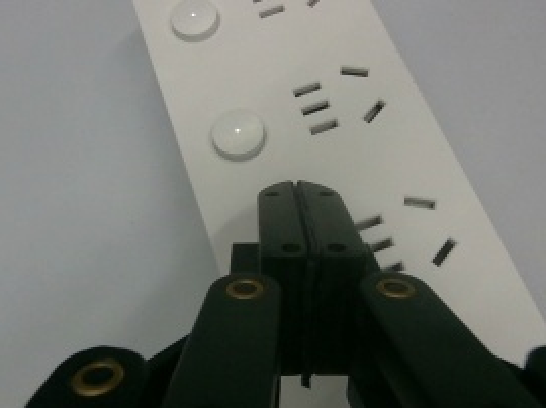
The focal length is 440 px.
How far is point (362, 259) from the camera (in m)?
0.077
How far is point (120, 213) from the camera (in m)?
0.151
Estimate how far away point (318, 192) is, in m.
0.102
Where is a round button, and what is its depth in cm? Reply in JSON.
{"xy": [195, 21], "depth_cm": 13.3}
